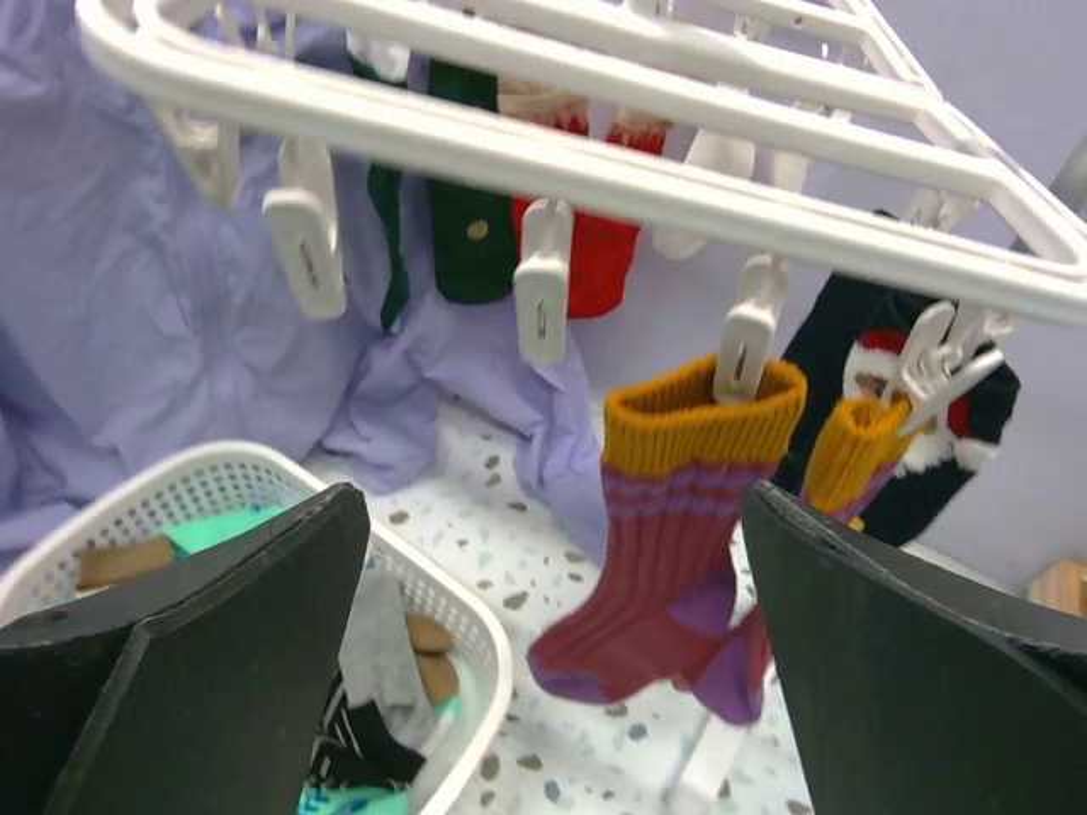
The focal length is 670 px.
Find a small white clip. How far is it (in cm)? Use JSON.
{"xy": [934, 374], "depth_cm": 23.2}
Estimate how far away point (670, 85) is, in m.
0.246
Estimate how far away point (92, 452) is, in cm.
55.5
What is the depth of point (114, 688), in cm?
6.5
